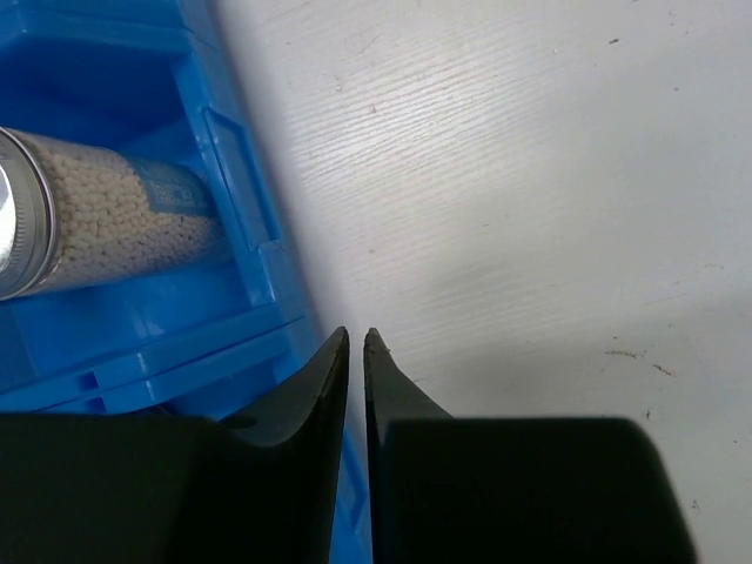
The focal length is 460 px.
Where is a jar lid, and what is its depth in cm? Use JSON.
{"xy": [27, 208], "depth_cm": 13.8}
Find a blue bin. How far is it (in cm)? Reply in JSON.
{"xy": [126, 76], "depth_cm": 22.1}
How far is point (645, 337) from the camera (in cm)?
24.2
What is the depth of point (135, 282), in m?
0.303
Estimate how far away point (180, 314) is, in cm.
29.8
